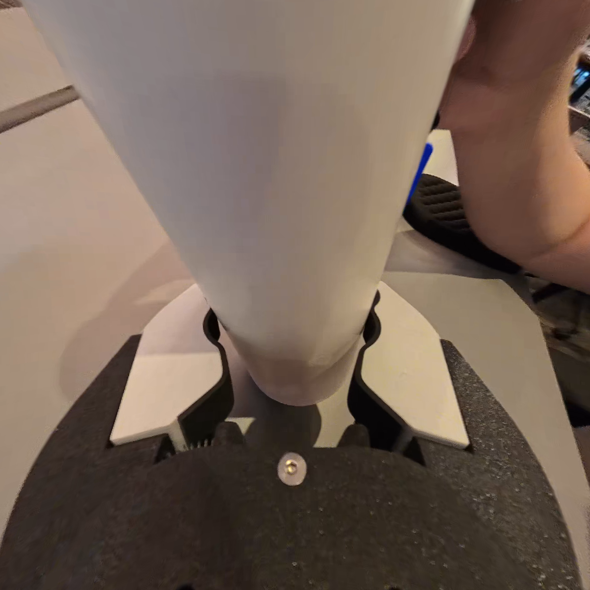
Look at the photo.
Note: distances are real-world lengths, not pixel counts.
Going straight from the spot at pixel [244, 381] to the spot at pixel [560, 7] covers 0.245 m.
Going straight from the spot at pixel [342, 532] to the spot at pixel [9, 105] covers 0.409 m.
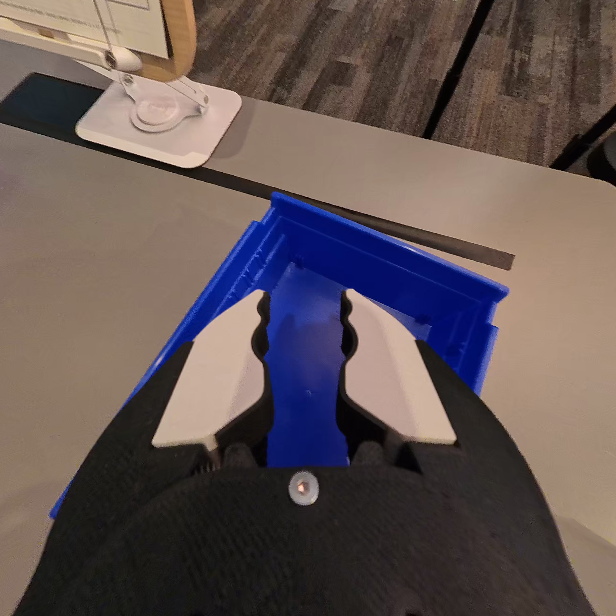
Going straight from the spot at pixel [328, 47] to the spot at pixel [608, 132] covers 1.604 m.
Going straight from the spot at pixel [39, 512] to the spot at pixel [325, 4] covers 2.738 m.
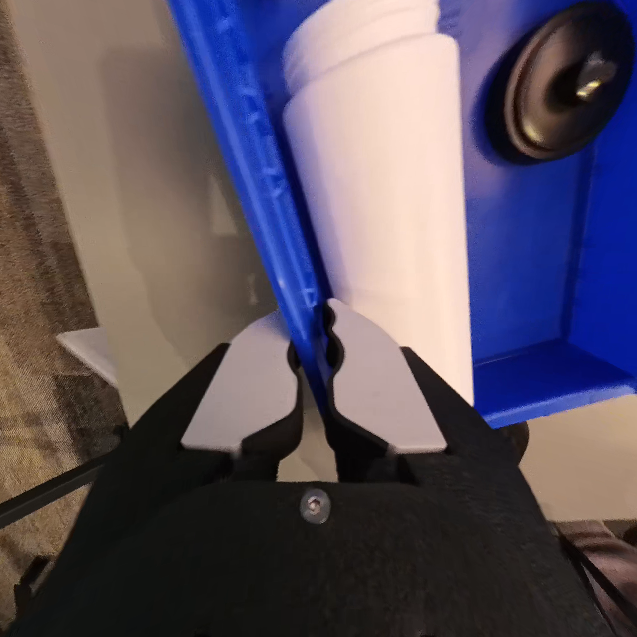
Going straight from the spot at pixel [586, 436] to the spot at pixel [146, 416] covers 0.398 m.
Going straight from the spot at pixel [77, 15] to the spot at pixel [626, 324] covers 0.361 m.
